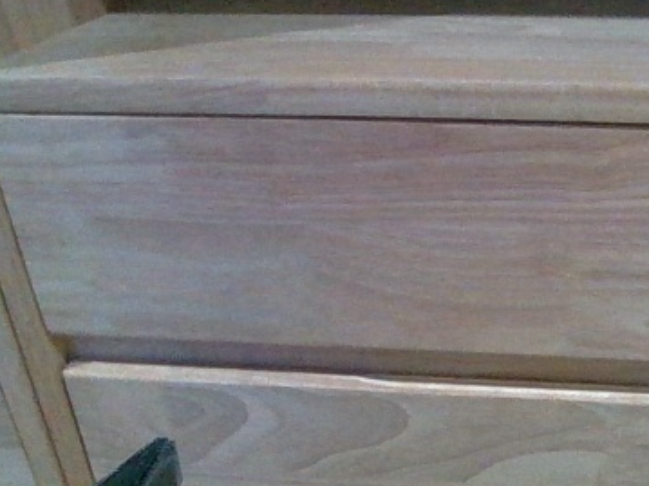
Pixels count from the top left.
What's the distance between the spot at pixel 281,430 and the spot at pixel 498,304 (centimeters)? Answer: 16.3 cm
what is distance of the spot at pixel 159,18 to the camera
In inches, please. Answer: 19.3 in
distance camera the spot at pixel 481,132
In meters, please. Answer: 0.328 m
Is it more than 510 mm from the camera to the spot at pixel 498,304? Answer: no
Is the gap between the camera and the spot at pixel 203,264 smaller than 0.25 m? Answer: no
